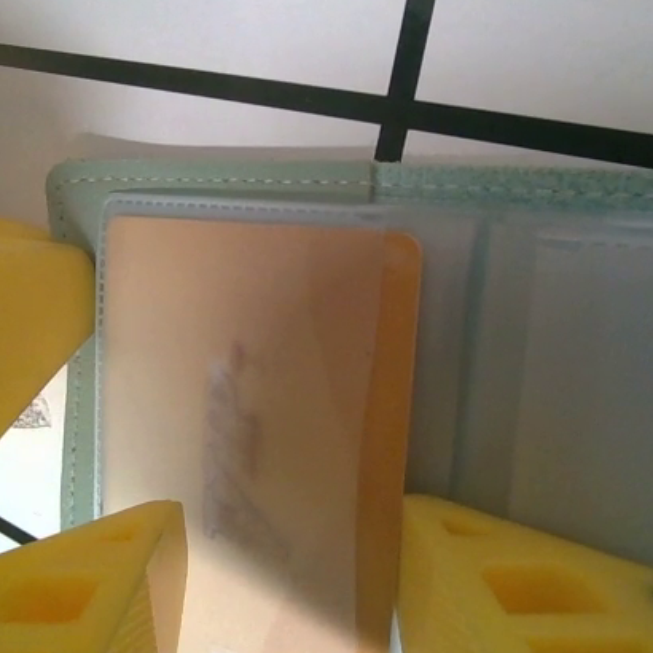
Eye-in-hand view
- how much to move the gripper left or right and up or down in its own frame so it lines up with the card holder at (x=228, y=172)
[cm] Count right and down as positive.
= (-0.9, -4.6)
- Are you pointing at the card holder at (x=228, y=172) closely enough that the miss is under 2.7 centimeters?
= No
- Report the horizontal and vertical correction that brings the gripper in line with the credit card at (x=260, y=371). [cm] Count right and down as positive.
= (-0.4, -2.0)
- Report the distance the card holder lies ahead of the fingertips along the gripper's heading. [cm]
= 3.0
